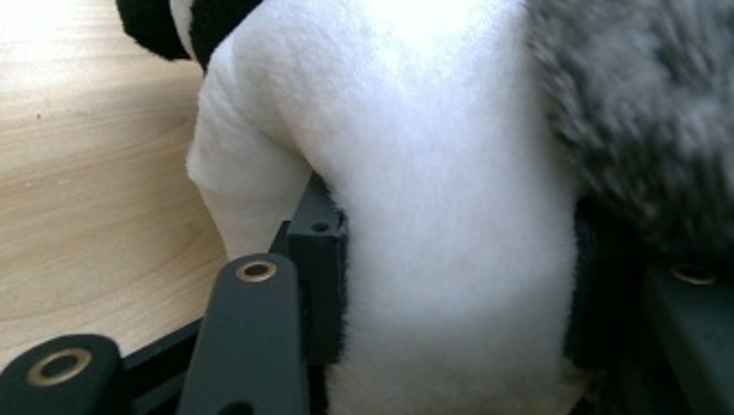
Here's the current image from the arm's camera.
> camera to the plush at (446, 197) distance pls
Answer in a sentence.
The camera sees the plush at (446, 197) at a depth of 8 cm.
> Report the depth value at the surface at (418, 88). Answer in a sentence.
From where the picture was taken, the surface at (418, 88) is about 8 cm away.
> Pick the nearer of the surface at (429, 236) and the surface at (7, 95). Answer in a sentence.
Measured from the camera, the closer of the surface at (429, 236) and the surface at (7, 95) is the surface at (429, 236).
